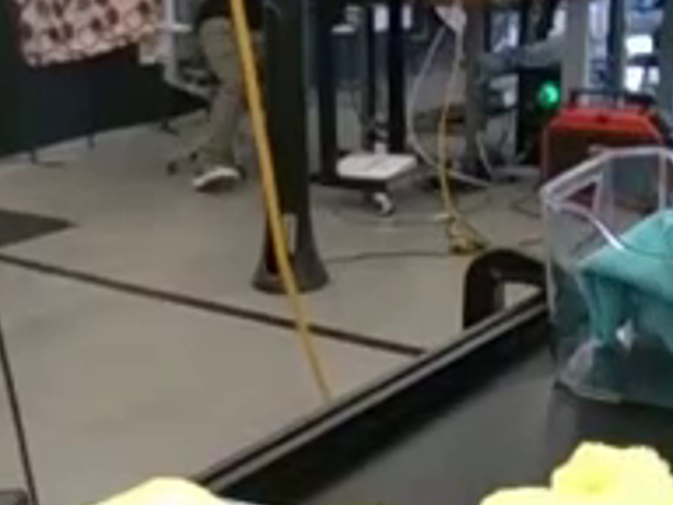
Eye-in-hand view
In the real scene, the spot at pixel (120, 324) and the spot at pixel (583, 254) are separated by two hundred seventy-six centimetres, point to point.
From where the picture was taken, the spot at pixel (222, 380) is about two hundred eighty-five centimetres away.
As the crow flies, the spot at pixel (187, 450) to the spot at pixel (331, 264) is one hundred forty centimetres.
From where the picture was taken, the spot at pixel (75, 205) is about four hundred sixty-eight centimetres away.
